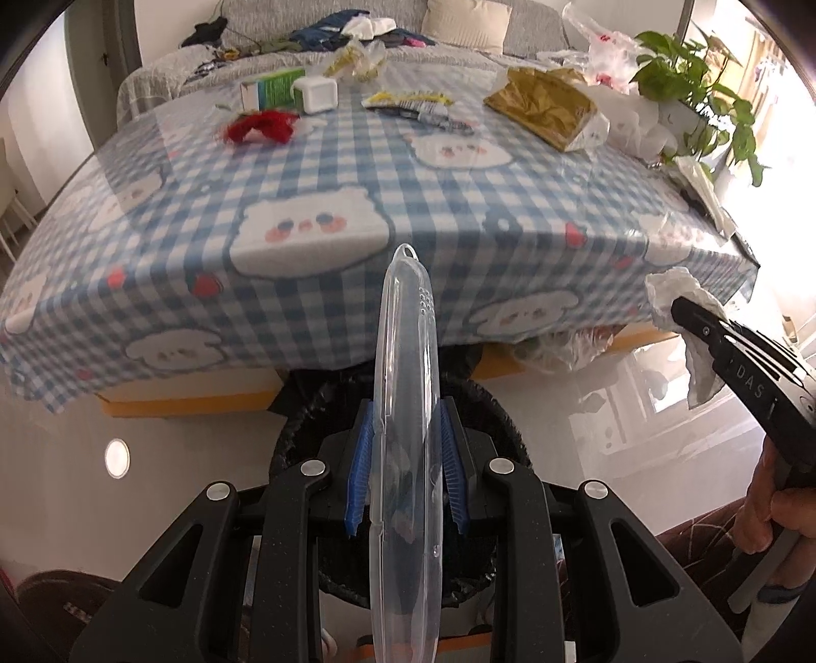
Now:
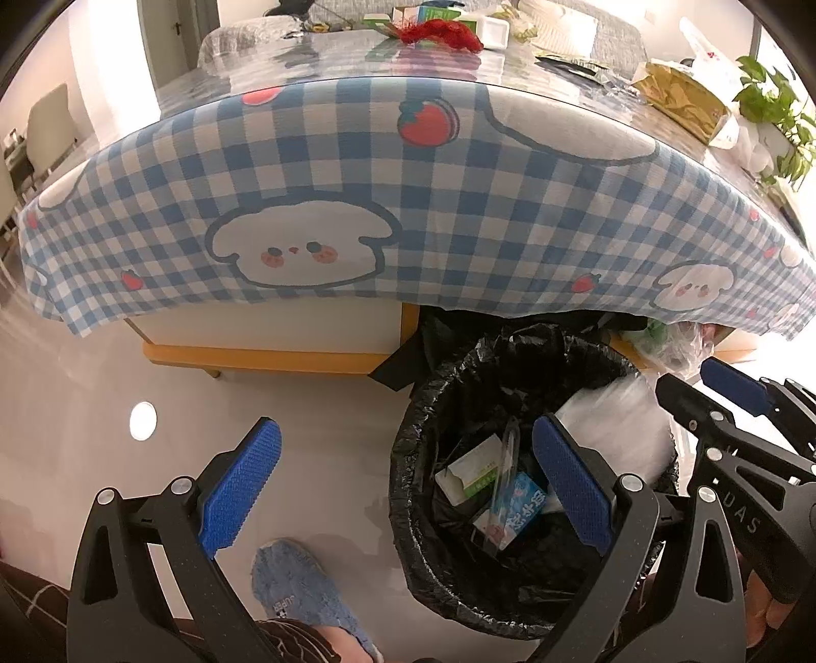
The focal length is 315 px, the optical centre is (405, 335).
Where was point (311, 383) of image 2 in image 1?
[239, 414]
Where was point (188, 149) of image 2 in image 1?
[91, 310]
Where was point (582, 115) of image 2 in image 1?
[303, 244]
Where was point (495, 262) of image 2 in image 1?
[296, 344]
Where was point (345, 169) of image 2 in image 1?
[176, 314]
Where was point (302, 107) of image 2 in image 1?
[137, 288]
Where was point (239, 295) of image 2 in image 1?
[154, 376]
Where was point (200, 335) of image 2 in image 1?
[142, 393]
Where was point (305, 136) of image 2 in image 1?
[146, 301]
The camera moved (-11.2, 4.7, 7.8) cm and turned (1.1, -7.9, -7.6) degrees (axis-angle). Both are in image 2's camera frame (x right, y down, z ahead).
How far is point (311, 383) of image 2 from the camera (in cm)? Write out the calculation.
Same point in image 1: (239, 414)
Lens distortion: too large to triangulate
Depth by eye ≈ 52.0 cm
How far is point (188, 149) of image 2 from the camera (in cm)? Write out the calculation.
Same point in image 1: (91, 310)
Lens distortion: too large to triangulate
Depth by eye ≈ 11.1 cm
